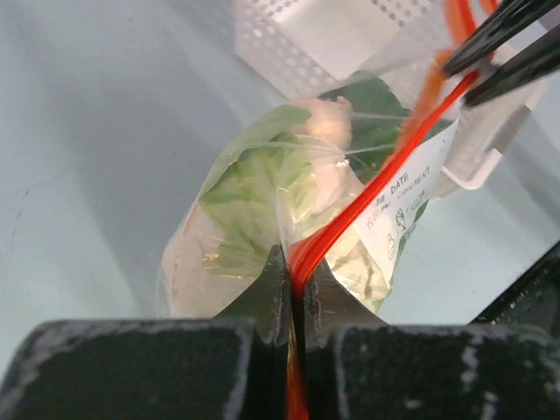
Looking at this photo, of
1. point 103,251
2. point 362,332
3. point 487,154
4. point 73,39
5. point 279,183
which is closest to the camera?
point 362,332

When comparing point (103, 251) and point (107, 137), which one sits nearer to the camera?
point (103, 251)

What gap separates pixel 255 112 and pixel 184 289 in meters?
0.28

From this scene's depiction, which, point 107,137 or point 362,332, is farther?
point 107,137

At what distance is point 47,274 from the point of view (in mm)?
303

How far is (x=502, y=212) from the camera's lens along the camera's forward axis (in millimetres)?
420

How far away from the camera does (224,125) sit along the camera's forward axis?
385 millimetres

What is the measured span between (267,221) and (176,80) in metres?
0.30

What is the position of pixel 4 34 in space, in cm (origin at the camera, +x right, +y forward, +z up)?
(-26.3, 37.6, 16.8)

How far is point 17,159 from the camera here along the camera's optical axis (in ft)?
1.09

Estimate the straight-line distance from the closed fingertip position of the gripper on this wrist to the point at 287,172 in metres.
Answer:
0.03

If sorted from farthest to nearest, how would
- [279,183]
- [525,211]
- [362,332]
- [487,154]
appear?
1. [525,211]
2. [487,154]
3. [279,183]
4. [362,332]

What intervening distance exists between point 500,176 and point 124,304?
430 mm

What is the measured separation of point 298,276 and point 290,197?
4.4cm

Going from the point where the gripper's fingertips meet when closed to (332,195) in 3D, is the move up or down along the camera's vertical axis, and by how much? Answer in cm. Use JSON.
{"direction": "up", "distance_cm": 2.5}

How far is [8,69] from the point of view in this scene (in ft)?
1.19

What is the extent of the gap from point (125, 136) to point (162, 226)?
3.79 inches

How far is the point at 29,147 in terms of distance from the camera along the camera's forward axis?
33.9cm

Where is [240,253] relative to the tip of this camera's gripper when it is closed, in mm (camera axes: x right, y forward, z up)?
(-23, -2, 3)

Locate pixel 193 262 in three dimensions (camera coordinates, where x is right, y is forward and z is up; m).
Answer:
(-0.035, 0.155, -0.021)

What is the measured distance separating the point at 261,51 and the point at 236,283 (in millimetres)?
304

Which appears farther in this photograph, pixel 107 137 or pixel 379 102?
pixel 107 137

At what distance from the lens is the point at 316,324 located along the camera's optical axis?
0.248 feet

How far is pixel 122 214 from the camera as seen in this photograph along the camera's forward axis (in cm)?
33.2

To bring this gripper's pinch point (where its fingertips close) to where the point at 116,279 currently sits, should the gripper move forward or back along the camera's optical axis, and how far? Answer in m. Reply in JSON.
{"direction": "forward", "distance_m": 0.162}

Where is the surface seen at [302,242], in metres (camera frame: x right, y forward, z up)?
(0.008, 0.136, -0.012)

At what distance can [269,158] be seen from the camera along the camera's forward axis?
0.15m
